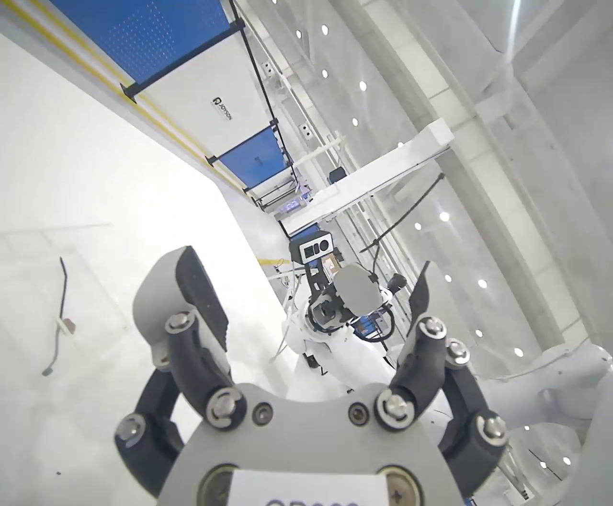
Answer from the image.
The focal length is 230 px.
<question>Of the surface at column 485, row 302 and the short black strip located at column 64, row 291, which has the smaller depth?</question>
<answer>short black strip located at column 64, row 291</answer>
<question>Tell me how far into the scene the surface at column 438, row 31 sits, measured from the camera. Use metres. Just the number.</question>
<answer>3.441</answer>
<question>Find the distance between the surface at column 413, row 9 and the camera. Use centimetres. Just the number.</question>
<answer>357.0</answer>
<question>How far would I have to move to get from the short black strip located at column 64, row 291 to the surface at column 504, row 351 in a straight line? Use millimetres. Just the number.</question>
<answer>6618</answer>
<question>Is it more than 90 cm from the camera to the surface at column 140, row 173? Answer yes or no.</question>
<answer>no</answer>
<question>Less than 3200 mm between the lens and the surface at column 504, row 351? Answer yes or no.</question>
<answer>no</answer>
